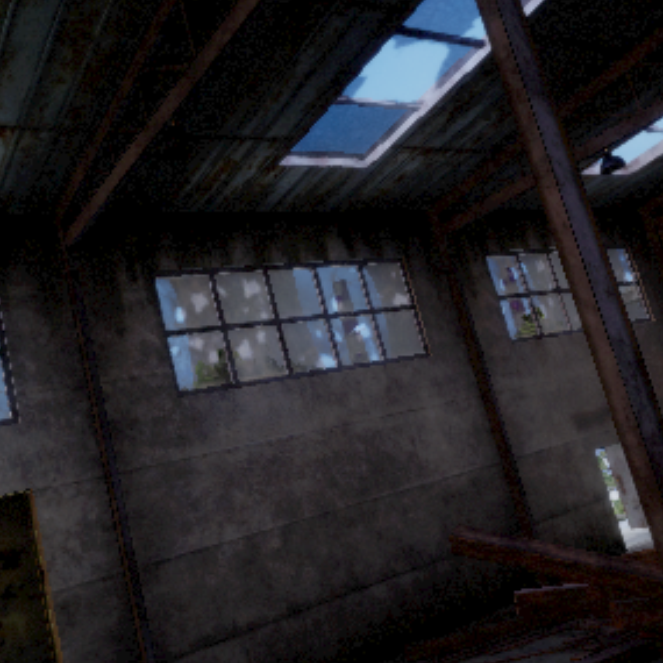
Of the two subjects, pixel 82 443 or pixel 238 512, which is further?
pixel 238 512

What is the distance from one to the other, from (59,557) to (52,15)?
673cm

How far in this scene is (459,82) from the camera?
11.4 metres

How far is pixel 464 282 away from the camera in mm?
16037

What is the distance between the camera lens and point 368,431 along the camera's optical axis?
13.4 m

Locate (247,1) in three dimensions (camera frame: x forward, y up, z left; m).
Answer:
(6.52, 2.91, 0.77)

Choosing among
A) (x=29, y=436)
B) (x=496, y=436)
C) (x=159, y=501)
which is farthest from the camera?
(x=496, y=436)

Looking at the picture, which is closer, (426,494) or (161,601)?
(161,601)

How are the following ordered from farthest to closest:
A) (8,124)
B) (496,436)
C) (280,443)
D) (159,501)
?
(496,436), (280,443), (159,501), (8,124)

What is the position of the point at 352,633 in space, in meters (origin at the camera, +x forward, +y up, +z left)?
(12.01, -4.85, -0.27)

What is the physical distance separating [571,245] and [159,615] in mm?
8375

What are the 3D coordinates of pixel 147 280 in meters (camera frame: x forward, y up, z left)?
(11.63, 0.81, 2.98)

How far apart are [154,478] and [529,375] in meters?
8.88

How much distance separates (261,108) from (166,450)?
203 inches

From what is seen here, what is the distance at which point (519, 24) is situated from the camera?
15.0 feet

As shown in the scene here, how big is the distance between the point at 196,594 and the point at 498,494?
6675 millimetres

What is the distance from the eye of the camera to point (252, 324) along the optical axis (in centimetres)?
1265

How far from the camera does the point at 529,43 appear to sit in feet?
15.0

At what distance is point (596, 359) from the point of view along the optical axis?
417cm

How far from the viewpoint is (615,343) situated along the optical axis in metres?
4.18

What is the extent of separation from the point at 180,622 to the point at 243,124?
713 centimetres

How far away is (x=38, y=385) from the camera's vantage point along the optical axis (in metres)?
10.1

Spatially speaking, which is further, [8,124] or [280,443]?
[280,443]
